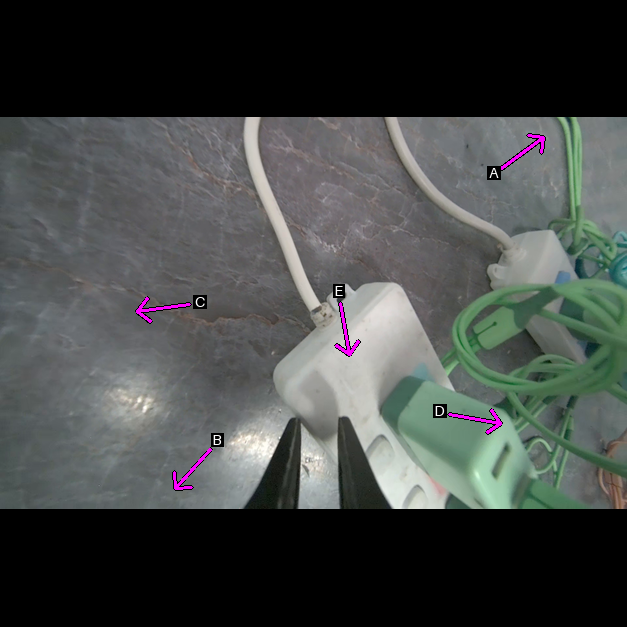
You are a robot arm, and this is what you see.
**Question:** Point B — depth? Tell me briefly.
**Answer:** Point B sits about 10.3 cm away.

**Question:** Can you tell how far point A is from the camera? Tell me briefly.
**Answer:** Looks like 21.1 cm.

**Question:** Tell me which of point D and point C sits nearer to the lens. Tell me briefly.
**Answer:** Point D sits closer.

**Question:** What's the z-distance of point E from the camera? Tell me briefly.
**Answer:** Looks like 10.1 cm.

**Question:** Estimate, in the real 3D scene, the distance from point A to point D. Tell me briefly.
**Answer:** About 28.2 cm apart.

